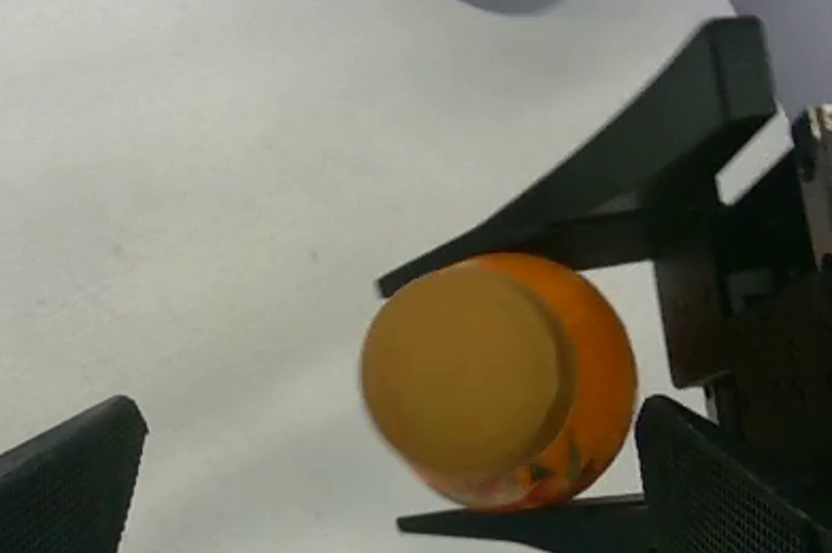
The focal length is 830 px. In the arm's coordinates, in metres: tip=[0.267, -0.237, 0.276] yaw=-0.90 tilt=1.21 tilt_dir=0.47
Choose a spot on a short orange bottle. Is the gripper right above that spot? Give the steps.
Short orange bottle: at (496, 379)
Spot straight below the gripper: (118, 538)
Gap right in the picture: about 0.019 m
Gap up in the picture: about 0.014 m
Picture right, in the arm's axes = (cos(yaw), sin(yaw)) = (cos(-0.90), sin(-0.90)) = (0.622, -0.783)
Picture up, in the arm's axes = (-sin(yaw), cos(yaw)) = (0.783, 0.622)
Move = gap right * picture right + gap up * picture up = 0.019 * (0.622, -0.783) + 0.014 * (0.783, 0.622) = (0.023, -0.006) m
Target = tip + move = (0.267, -0.237) + (0.023, -0.006) = (0.290, -0.243) m
Distance to move = sqrt(0.023^2 + (-0.006)^2) = 0.024 m
Lined up (within 0.02 m)? 0.024 >= 0.02, so no
